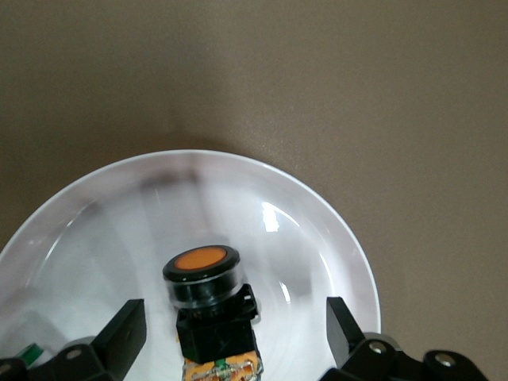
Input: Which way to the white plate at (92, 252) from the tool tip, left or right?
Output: In this image, the white plate at (92, 252) sits on the gripper's left.
